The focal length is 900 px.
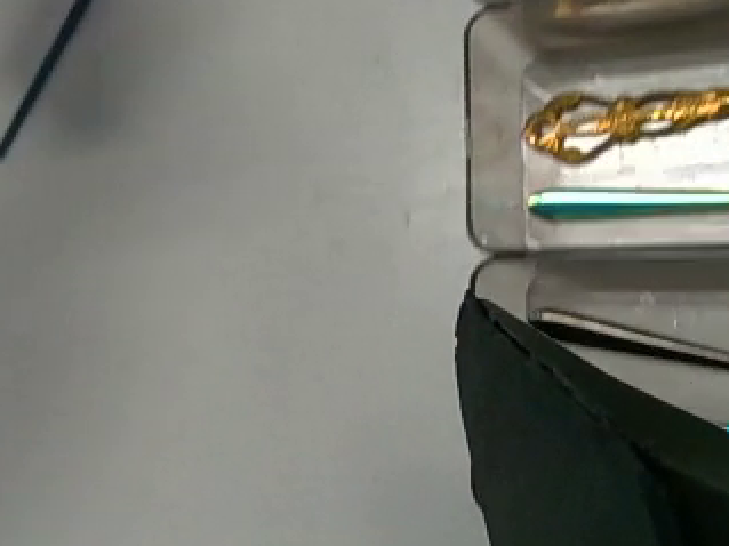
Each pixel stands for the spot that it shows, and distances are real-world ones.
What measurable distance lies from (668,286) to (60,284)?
27.7cm

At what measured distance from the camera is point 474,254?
34.8cm

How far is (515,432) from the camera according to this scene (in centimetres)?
12.2

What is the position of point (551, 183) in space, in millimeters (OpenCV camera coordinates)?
(67, -33, 334)

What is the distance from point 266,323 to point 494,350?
0.257 meters

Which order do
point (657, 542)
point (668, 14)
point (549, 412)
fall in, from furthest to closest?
point (668, 14), point (549, 412), point (657, 542)

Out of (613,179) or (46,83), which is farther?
(46,83)

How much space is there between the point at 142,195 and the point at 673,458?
13.98 inches

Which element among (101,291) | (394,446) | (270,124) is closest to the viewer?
(394,446)

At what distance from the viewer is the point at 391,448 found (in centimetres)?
35.6

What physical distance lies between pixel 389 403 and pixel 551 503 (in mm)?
251

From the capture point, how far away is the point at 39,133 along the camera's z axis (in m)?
0.442

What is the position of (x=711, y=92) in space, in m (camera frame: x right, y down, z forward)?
(0.115, -0.061, 0.312)

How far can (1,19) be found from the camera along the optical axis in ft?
1.504

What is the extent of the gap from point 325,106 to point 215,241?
7.7cm

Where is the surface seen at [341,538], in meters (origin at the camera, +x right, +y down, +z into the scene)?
(-0.010, 0.105, 0.363)

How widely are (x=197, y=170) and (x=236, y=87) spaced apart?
41mm

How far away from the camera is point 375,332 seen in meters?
0.361

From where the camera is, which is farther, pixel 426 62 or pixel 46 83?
pixel 46 83

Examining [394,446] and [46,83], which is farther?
[46,83]

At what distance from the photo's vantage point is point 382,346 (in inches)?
14.16

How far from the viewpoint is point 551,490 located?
0.108 metres

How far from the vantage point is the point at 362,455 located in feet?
1.186
